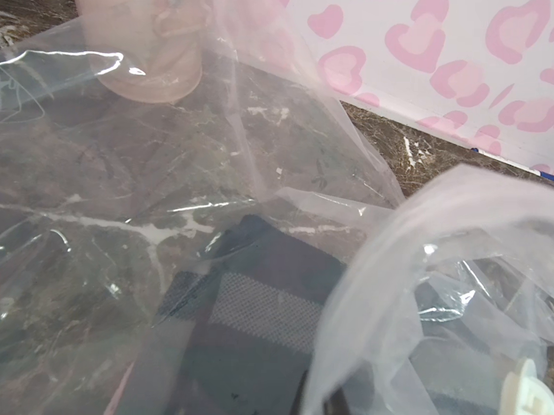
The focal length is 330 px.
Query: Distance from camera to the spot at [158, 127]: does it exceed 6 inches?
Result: Yes.
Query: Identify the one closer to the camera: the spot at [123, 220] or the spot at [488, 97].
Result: The spot at [123, 220].
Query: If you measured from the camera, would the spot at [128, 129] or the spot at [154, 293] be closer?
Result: The spot at [154, 293].
